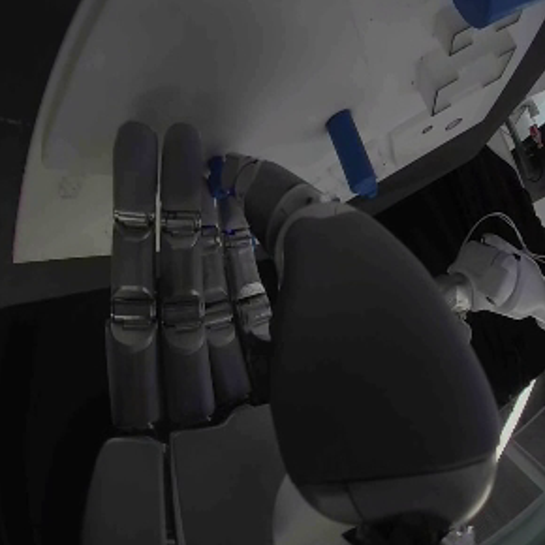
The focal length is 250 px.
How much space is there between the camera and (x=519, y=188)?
977 mm

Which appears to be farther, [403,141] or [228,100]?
[403,141]

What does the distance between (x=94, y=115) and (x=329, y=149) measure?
5.59 inches

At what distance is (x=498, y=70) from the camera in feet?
0.357

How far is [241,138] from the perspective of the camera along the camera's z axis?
4.62 inches

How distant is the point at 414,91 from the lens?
14.5cm

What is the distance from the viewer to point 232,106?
95 millimetres

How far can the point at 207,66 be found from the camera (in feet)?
0.239

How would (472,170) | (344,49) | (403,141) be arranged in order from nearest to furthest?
(344,49) → (403,141) → (472,170)

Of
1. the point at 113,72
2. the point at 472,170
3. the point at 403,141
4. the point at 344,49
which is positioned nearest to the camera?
the point at 113,72

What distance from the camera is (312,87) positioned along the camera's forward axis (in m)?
0.103

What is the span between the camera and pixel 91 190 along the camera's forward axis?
0.340ft

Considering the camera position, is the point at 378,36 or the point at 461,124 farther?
the point at 461,124

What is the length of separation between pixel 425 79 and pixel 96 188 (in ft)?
0.649

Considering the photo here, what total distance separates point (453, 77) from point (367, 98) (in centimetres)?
6.0

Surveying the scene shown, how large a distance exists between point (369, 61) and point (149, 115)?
0.358ft

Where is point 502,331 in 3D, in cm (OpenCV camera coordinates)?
(120.5, 27.7, 98.8)

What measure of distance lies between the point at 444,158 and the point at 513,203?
1.131 meters

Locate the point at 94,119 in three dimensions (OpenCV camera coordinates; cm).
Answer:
(-6.2, -4.0, 6.9)

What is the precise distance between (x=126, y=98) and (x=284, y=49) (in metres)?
0.057

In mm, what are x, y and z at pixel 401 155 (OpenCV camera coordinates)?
(153, -112, 264)

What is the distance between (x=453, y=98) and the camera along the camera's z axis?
0.137 m

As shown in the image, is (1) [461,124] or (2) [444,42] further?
(1) [461,124]
